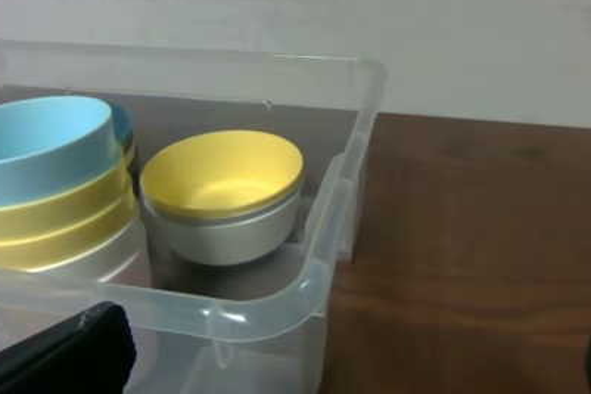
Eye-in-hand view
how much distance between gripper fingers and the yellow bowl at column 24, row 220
Looks like 17.0 cm.
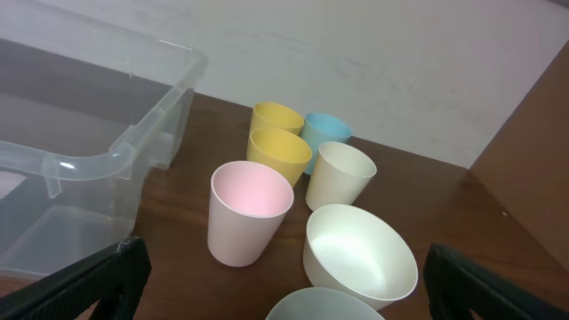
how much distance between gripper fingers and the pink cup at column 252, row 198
Looks like 21.3 cm.
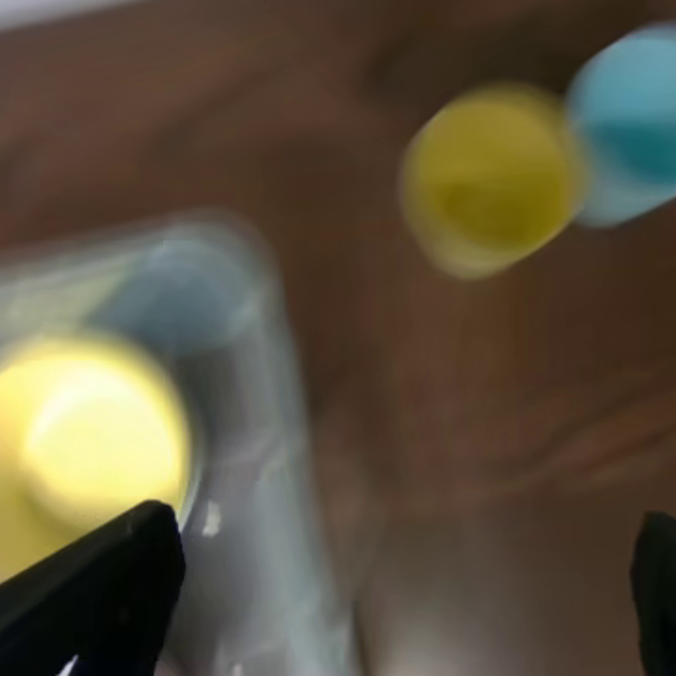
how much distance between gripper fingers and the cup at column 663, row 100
Looks like 28.0 cm.
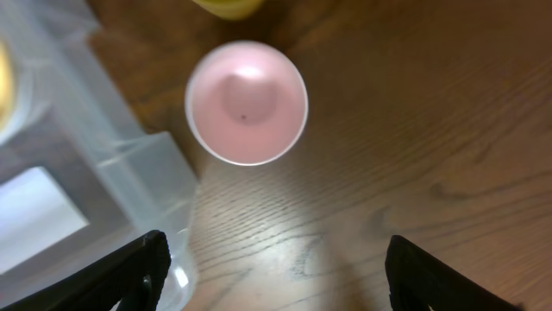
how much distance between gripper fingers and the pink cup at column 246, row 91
Looks like 18.6 cm.
